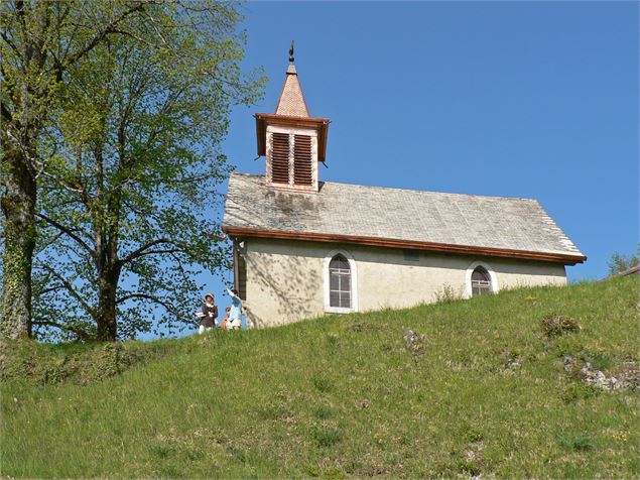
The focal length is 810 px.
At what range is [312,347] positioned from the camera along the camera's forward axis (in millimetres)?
20984

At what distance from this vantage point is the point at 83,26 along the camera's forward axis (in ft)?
83.3

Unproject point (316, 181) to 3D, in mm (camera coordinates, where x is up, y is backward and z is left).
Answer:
(2404, -33219, 123)

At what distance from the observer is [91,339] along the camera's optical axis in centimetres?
2553

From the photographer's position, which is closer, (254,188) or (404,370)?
(404,370)

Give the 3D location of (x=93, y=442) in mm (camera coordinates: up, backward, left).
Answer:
(-4058, -16359, 4554)

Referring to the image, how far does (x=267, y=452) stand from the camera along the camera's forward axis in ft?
50.9

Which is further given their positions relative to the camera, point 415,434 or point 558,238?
point 558,238

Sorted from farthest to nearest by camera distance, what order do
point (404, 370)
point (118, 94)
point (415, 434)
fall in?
point (118, 94) > point (404, 370) > point (415, 434)

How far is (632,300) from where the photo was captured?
22891mm

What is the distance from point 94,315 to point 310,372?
1182cm

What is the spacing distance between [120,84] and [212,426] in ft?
56.3

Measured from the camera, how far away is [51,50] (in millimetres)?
25781

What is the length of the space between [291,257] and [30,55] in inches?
418

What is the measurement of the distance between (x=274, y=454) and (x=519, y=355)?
7.25m

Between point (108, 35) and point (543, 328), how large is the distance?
17.2m

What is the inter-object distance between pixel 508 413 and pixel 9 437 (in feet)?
34.2

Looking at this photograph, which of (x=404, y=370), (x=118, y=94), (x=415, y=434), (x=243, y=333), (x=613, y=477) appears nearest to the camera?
(x=613, y=477)

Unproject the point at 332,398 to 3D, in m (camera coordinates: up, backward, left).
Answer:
(-3.49, -17.92, -0.27)

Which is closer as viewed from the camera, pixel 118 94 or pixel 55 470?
pixel 55 470

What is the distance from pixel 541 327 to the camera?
69.0 feet

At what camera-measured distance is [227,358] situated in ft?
67.9

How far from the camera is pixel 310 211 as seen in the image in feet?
101
